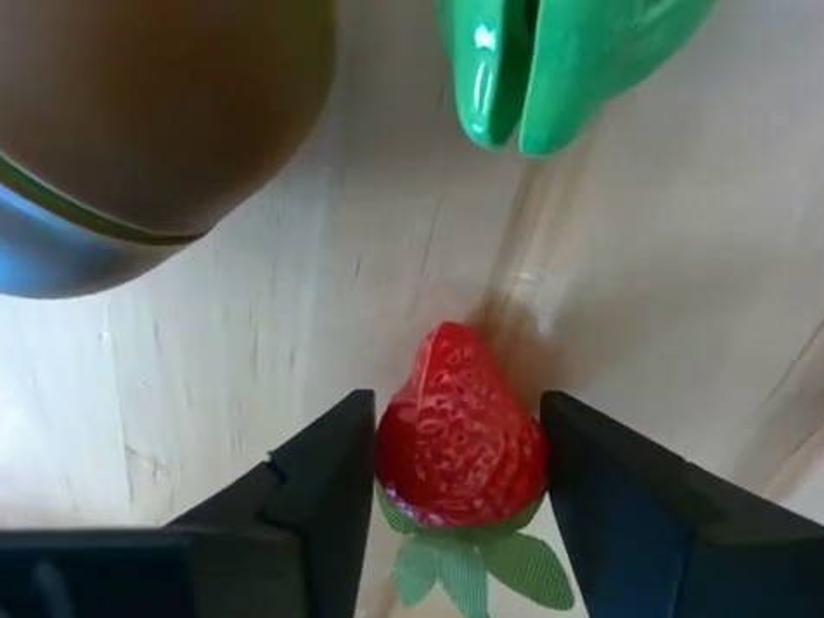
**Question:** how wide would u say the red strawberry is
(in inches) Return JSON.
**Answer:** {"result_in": 1}

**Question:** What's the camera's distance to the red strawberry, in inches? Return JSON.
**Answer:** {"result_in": 4}

